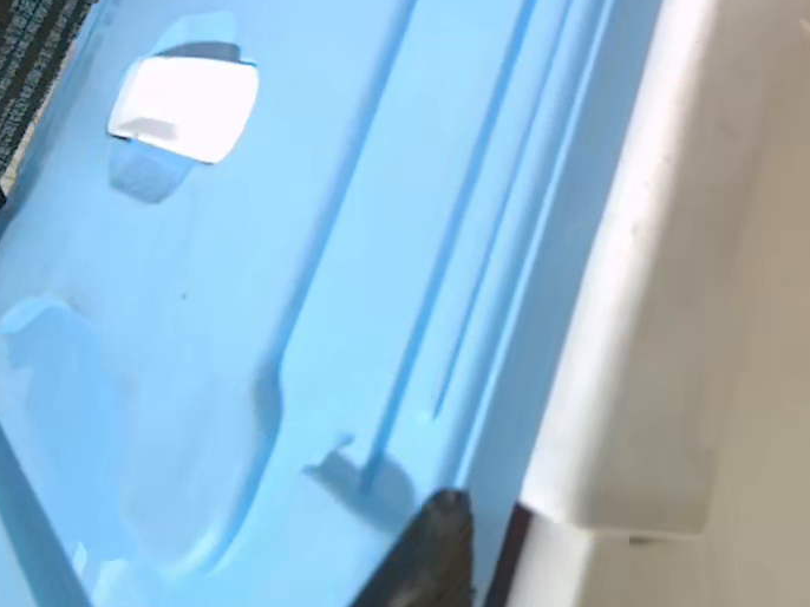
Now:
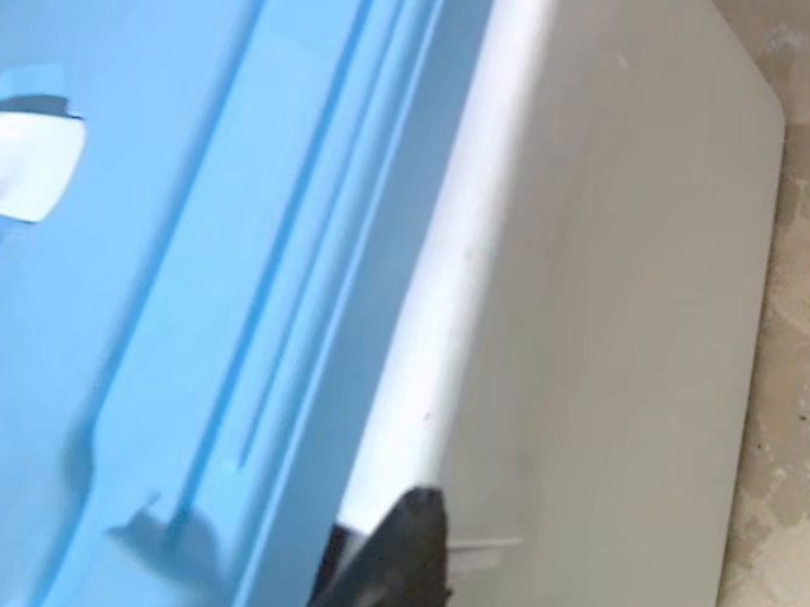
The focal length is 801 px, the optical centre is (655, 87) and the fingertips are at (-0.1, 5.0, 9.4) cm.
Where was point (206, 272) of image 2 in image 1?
[392, 230]
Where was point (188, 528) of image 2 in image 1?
[382, 473]
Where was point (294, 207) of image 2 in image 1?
[478, 158]
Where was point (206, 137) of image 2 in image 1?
[386, 94]
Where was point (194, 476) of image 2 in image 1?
[386, 423]
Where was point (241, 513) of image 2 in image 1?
[436, 463]
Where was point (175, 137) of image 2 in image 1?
[349, 85]
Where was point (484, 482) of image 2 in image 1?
[655, 462]
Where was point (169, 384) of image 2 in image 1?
[355, 330]
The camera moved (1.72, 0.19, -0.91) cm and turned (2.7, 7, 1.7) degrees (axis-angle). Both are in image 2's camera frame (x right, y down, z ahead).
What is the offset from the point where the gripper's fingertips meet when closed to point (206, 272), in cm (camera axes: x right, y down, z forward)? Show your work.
Same point in image 1: (392, 230)
Lens distortion: small
Corrected for the turn = (392, 230) rotated by (-2.7, -7, -1.7) degrees = (280, 287)
Parallax in x = 280 - 206 = 74 px
Pixels from centre = 280 - 655 = -375 px
Depth = (focal length * move right - pixels from centre * move ahead) / parallax = (801 * 1.72 - (-375) * (-0.91)) / 74 = (1377.72 - 341.25) / 74 = 1036.47 / 74 = 14.0 cm
Right of the camera ≈ -7.8 cm
Down from the camera ≈ 3.1 cm
From the fingertips = (right, down, depth) - fingertips = (-7.8, 3.1, 14.0) - (-0.1, 5.0, 9.4) = (-7.7, -1.9, 4.6) cm
Would closing now pinch that exact spot? no
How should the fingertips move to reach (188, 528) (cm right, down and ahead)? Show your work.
Same point in image 1: (382, 473)
Lens distortion: small
Corrected for the turn = (382, 473) rotated by (-2.7, -7, -1.7) degrees = (272, 552)
Parallax in x = 272 - 188 = 84 px
Pixels from centre = 272 - 655 = -383 px
Depth = (focal length * move right - pixels from centre * move ahead) / parallax = (801 * 1.72 - (-383) * (-0.91)) / 84 = (1377.72 - 348.53) / 84 = 1029.19 / 84 = 12.3 cm
Right of the camera ≈ -7.2 cm
Down from the camera ≈ 6.4 cm
From the fingertips = (right, down, depth) - fingertips = (-7.2, 6.4, 12.3) - (-0.1, 5.0, 9.4) = (-7.1, 1.4, 2.9) cm
Would closing now pinch that exact spot? no
